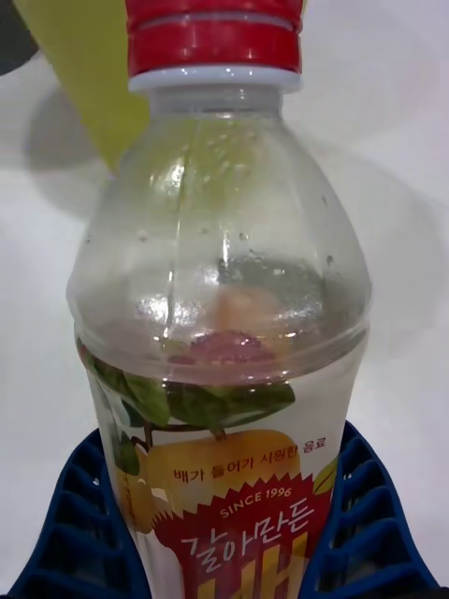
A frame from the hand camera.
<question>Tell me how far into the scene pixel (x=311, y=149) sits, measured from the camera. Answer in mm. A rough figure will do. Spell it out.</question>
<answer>Three hundred eighty-one millimetres.</answer>
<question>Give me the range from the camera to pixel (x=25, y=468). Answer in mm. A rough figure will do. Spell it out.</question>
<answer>Two hundred sixty-nine millimetres.</answer>
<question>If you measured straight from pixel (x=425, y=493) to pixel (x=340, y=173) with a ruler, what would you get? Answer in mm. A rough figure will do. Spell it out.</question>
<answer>Two hundred ninety-two millimetres.</answer>
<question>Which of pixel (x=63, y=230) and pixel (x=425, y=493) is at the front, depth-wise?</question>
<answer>Pixel (x=425, y=493).</answer>
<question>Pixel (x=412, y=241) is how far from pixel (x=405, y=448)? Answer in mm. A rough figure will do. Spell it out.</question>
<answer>One hundred eighty-six millimetres.</answer>
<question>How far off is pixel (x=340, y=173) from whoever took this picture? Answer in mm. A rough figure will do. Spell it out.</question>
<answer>Three hundred seventy-one millimetres.</answer>
